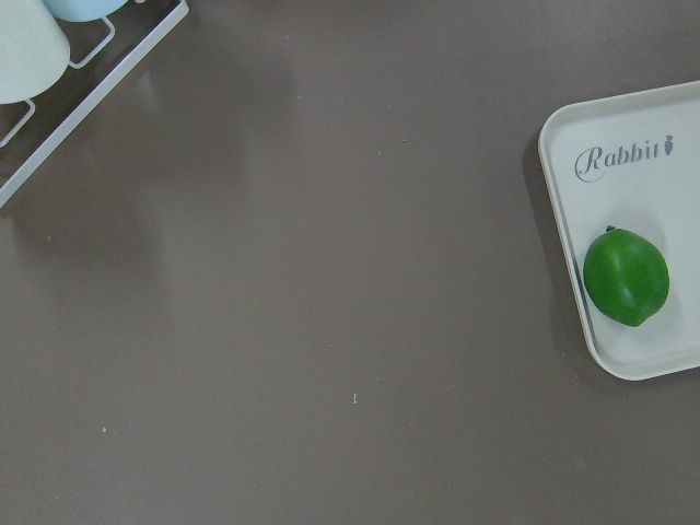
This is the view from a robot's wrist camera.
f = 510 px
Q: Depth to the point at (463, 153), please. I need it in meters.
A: Depth: 0.412 m.
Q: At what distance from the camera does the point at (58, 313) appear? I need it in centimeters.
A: It's 38.8 cm away.
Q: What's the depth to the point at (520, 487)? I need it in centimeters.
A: Somewhere near 38.7 cm.
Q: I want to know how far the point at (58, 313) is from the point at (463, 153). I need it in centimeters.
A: Roughly 34.1 cm in a straight line.
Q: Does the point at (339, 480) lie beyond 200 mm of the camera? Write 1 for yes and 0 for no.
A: 1
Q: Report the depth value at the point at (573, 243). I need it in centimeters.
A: 40.7 cm, roughly.
